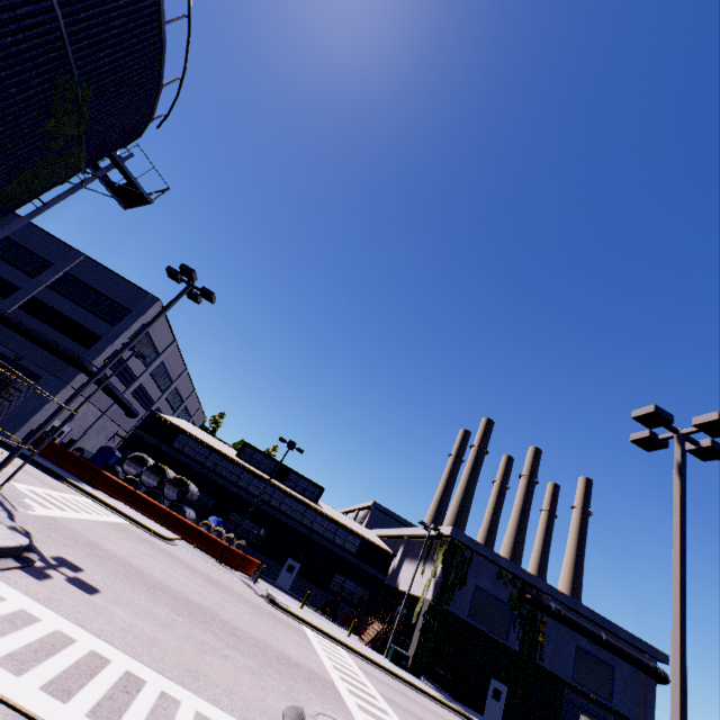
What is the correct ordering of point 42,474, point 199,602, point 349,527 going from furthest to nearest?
1. point 349,527
2. point 42,474
3. point 199,602

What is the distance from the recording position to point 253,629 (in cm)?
1409

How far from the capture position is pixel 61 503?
16.2m

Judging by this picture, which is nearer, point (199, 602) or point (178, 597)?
point (178, 597)

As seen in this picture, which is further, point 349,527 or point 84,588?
point 349,527

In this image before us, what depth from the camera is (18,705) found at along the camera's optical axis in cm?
426

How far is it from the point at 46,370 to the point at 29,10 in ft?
93.8

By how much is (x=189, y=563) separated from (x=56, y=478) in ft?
32.3

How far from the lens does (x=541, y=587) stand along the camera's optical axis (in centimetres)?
3073

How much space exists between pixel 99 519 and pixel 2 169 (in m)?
15.7

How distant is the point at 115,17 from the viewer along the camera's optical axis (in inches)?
348

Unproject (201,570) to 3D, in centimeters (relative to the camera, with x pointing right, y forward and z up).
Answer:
(-880, 2005, -1175)

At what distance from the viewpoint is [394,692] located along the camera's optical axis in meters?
18.0

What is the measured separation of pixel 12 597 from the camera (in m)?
6.44

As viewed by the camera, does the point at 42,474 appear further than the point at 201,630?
Yes

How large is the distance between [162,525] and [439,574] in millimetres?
22011

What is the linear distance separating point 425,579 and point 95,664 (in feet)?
104

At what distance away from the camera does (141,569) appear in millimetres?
13102

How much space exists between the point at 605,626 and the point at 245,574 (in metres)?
30.6

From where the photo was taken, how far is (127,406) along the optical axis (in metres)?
35.8

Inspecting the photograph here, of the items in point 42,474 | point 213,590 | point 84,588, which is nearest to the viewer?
point 84,588

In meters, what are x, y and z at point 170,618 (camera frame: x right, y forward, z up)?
(-5.27, 10.01, -7.18)

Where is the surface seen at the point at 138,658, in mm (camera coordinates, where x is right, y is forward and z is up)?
(-4241, 6906, -5730)
